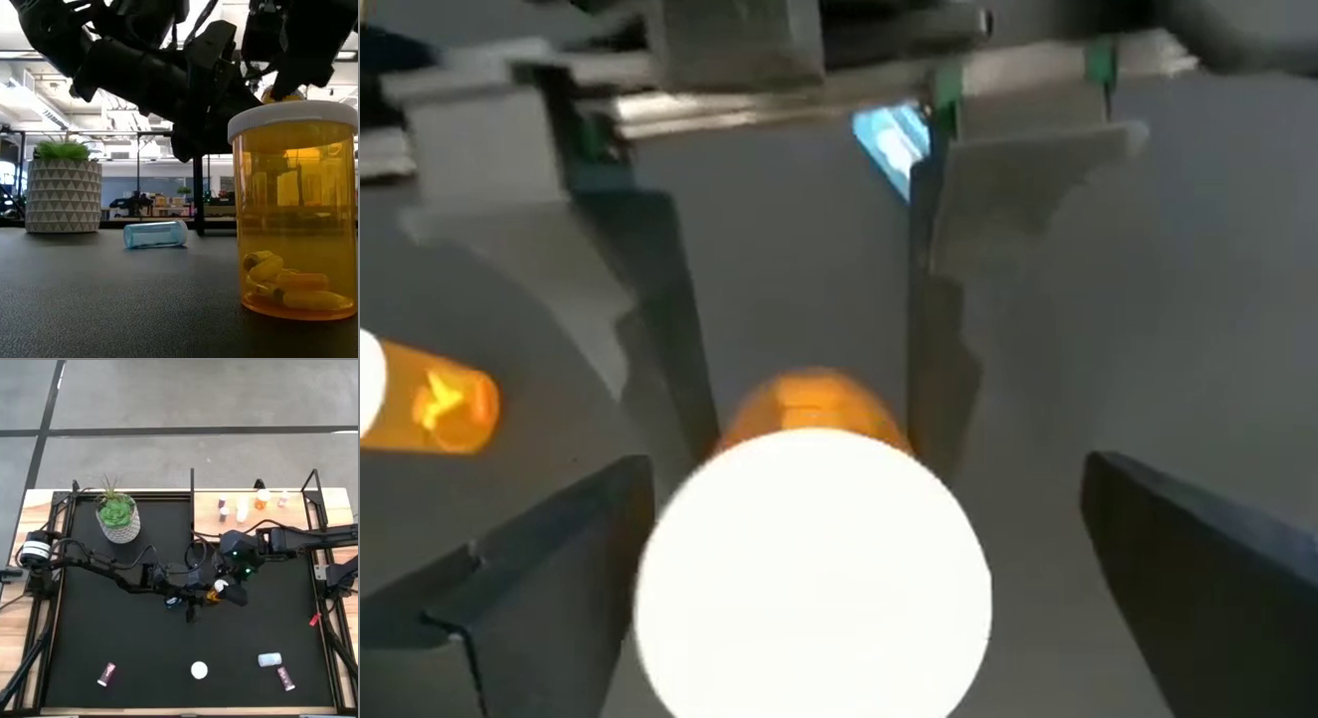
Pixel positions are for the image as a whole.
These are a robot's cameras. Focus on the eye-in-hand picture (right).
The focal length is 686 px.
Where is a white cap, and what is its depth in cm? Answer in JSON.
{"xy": [813, 591], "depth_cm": 8.2}
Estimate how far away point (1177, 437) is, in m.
0.211
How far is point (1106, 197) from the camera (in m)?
0.233
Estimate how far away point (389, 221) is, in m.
0.346
